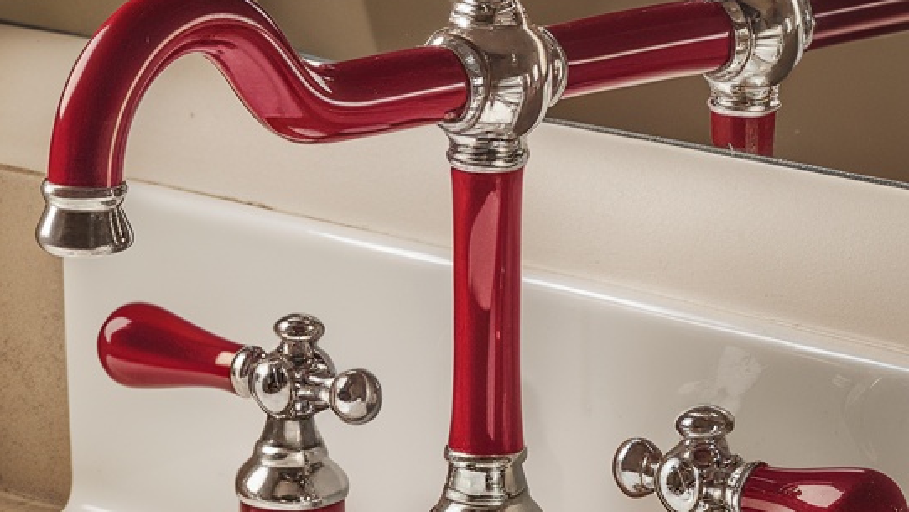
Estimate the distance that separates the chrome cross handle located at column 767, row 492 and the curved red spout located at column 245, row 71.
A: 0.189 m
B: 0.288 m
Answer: A: 0.189 m
